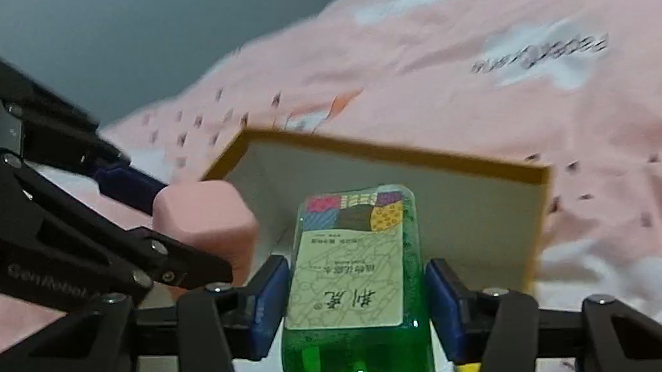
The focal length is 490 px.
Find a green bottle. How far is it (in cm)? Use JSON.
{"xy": [357, 328], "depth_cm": 12.0}
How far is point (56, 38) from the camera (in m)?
1.102
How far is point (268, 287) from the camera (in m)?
0.117
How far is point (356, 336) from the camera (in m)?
0.118
